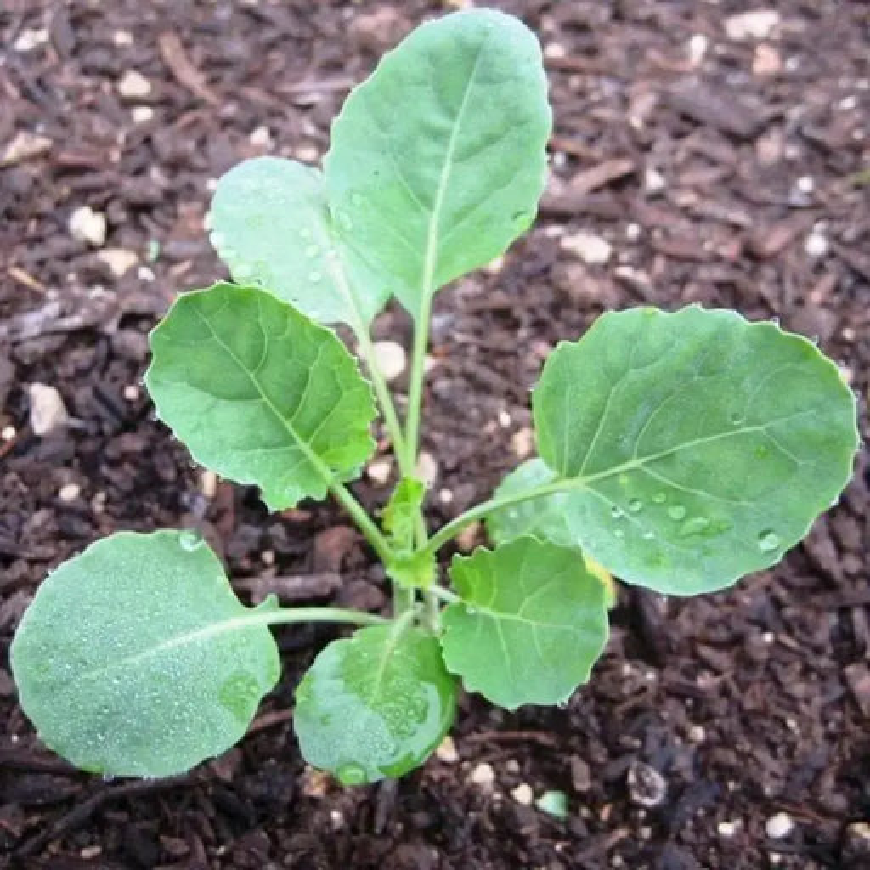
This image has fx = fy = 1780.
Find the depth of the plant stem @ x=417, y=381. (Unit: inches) That's 9.8 in.
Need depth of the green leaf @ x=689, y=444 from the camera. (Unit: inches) It's 8.5 in away.
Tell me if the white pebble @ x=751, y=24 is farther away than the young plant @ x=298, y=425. Yes
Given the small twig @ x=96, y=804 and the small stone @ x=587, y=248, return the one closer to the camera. That would be the small twig.
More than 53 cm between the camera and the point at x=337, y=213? No
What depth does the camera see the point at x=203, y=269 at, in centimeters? Maybe 28.4 cm.
